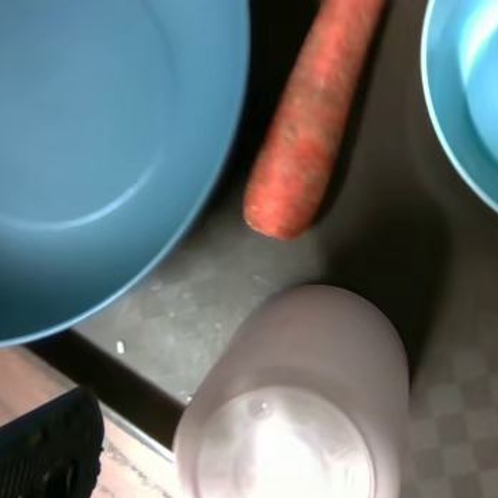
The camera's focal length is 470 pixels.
TCP to the blue plate at x=52, y=106 along tool axis (centimetres):
13
horizontal and vertical end effector correction for the blue plate at x=52, y=106 (centimetres; positive means right and up):
[-11, +5]
